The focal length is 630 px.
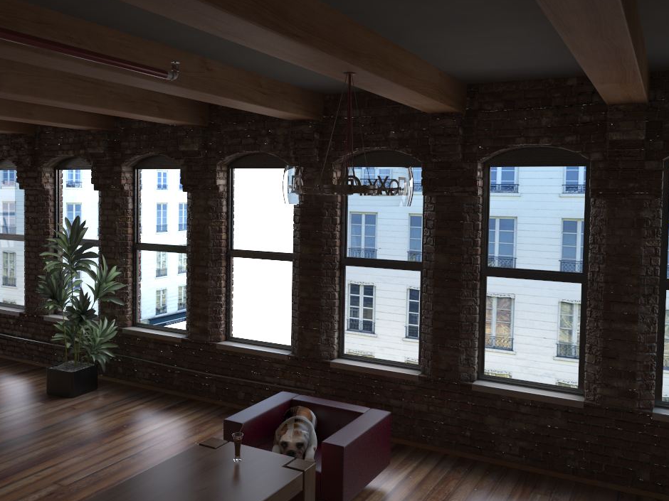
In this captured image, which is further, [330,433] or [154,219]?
[154,219]

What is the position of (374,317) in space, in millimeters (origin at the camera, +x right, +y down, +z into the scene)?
(406, 673, 6397)

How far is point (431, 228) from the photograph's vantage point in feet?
19.3

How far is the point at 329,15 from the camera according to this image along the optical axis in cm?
334

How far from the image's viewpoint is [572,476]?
542cm

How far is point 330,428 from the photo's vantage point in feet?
17.5

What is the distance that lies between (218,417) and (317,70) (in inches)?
169

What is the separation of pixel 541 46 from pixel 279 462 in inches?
130

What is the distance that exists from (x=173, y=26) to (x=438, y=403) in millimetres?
4036

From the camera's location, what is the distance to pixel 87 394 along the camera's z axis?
293 inches

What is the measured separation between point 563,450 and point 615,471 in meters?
0.42

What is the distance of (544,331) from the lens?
5613mm

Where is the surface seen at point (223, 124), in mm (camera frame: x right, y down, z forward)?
(-1217, -1393, 6881)

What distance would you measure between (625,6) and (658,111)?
8.87ft

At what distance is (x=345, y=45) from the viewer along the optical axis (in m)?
3.52

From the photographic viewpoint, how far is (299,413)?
5.15 m

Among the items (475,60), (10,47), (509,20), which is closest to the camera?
(10,47)

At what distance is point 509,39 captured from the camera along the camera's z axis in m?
3.97

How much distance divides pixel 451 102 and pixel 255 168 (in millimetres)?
2588

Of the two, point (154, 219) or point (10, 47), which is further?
point (154, 219)

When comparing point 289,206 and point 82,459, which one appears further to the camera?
point 289,206

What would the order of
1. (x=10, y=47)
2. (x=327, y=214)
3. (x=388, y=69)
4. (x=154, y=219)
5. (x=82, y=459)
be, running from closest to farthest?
1. (x=10, y=47)
2. (x=388, y=69)
3. (x=82, y=459)
4. (x=327, y=214)
5. (x=154, y=219)

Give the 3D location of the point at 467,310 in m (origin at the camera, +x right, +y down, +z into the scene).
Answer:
(1.22, 0.55, 5.79)
